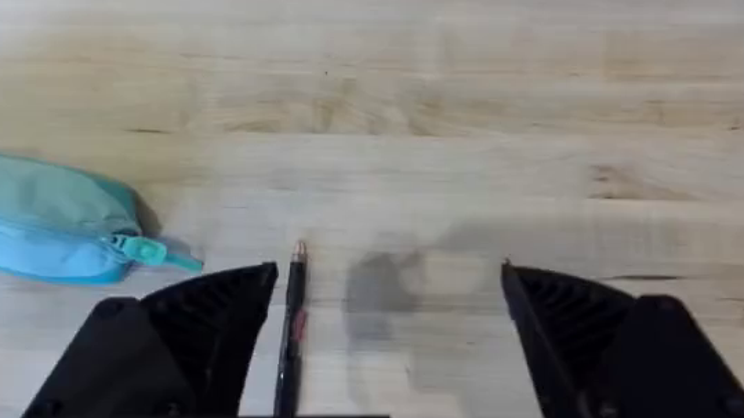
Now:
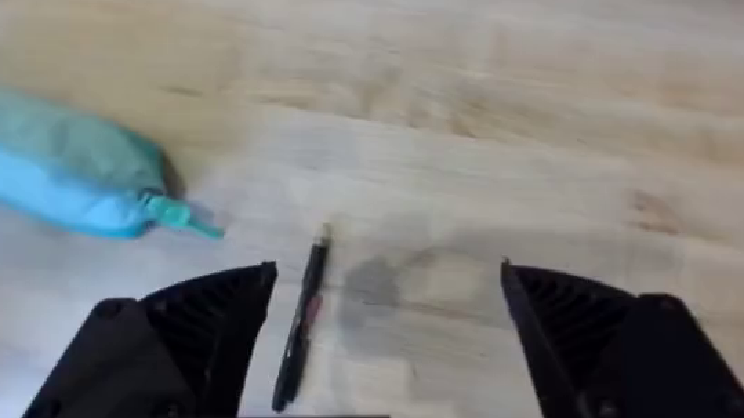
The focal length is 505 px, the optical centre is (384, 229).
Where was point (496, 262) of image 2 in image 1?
[472, 253]
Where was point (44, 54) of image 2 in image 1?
[5, 114]
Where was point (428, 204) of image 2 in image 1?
[399, 206]
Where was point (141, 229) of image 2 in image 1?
[120, 272]
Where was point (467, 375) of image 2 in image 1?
[460, 367]
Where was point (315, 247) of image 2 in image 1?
[293, 264]
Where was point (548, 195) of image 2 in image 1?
[513, 180]
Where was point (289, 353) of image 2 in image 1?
[282, 372]
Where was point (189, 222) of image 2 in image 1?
[167, 258]
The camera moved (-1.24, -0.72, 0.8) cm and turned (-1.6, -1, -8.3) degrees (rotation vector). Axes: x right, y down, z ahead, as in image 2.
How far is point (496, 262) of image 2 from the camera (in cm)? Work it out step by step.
Match in image 1: (472, 253)
Lens distortion: small
Without the rotation = (472, 253) rotated by (1.6, 1, 8.3) degrees = (478, 252)
Parallax in x = 478 - 496 = -18 px
Pixels from centre = 478 - 384 = 94 px
Depth = (focal length · move right - pixels from centre · move ahead) / parallax = (505 · (-1.24) - 94 · 0.8) / (-18) = (-626.2 - 75.2) / (-18) = -701.4 / (-18) = 39.0 cm
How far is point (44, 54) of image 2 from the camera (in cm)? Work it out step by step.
Match in image 1: (5, 114)
Lens distortion: small
Without the rotation = (5, 114) rotated by (1.6, 1, 8.3) degrees = (37, 48)
Parallax in x = 37 - 44 = -7 px, too small to triangulate
Depth ≈ 41.6 cm
